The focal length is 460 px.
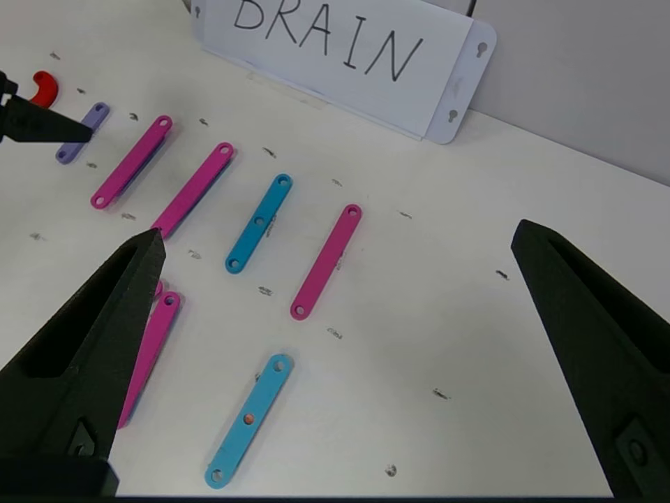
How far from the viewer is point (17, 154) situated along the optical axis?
496 mm

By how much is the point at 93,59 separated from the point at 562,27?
0.519 meters

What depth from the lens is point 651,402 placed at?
0.277 ft

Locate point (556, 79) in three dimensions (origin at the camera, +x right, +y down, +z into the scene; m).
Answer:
(0.203, -0.158, 0.433)

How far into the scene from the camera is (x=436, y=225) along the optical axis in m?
0.457

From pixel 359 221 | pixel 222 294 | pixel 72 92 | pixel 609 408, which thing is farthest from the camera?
pixel 72 92

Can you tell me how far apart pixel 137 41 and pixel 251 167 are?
0.249 m

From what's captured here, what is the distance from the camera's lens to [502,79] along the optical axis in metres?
0.459

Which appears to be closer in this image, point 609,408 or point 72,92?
point 609,408

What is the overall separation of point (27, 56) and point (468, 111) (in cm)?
55.0

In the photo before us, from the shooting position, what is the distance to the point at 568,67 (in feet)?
1.372

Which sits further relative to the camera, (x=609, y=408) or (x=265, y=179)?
(x=265, y=179)

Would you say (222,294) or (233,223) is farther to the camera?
(233,223)

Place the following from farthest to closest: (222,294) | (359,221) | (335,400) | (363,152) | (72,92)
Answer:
(72,92) > (363,152) > (359,221) > (222,294) > (335,400)

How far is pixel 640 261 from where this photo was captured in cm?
44.1

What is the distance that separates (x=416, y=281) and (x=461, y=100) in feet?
0.606

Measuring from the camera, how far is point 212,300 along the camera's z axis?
1.401ft

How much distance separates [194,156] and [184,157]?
0.011 meters

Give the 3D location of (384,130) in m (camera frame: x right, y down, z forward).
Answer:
(0.053, -0.131, 0.501)

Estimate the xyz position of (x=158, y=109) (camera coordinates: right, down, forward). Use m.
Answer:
(-0.207, -0.166, 0.518)

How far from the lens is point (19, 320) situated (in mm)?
420

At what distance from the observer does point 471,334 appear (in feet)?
1.358

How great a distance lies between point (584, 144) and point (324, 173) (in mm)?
265
